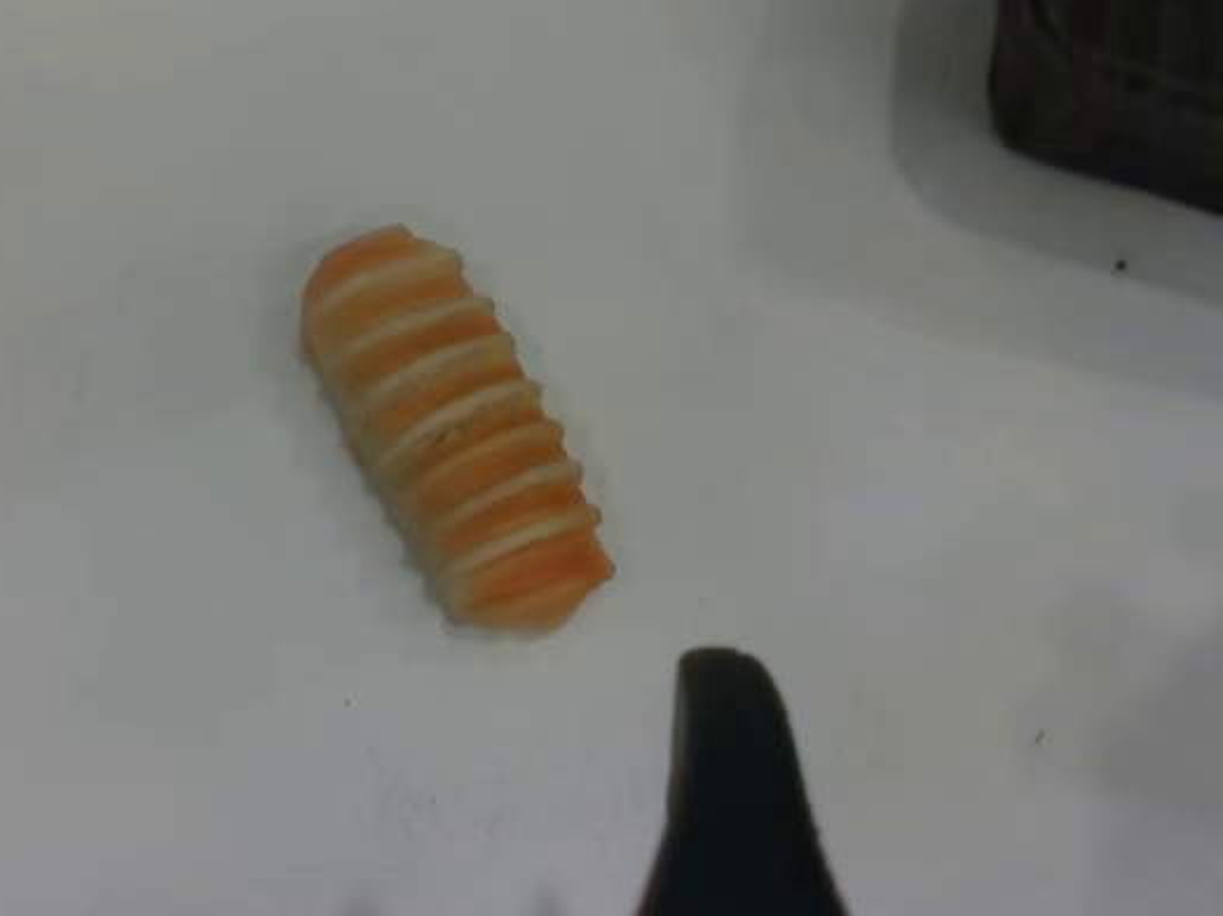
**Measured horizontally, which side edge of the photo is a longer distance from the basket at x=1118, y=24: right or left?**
left

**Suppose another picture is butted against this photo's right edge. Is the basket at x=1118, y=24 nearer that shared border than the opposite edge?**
yes

